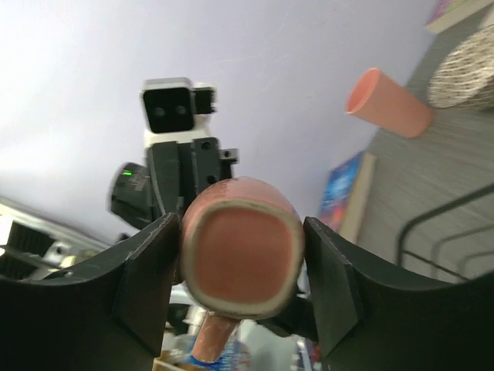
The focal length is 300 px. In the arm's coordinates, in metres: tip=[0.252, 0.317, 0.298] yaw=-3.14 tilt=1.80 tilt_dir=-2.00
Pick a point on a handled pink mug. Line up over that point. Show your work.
Handled pink mug: at (242, 251)
Spot straight below the gripper: right of the image
Offset right in the image ≈ 0.005 m, ignoring height (the point only appears left of the landing spot because of the viewpoint)
Offset up in the image ≈ -0.033 m
Image right, in the arm's axes = (cos(yaw), sin(yaw)) = (cos(-3.14), sin(-3.14)) = (-1.000, -0.002)
Image up, in the arm's axes = (-sin(yaw), cos(yaw)) = (0.002, -1.000)
Move = offset right · image right + offset up · image up = 0.005 · (-1.000, -0.002) + (-0.033) · (0.002, -1.000) = (-0.005, 0.033) m
Goal = tip + move = (0.252, 0.317) + (-0.005, 0.033) = (0.247, 0.350) m
Length of the move = √((-0.005)² + 0.033²) = 0.033 m
Already lined up (within 0.02 m)? 0.033 ≥ 0.02, so no
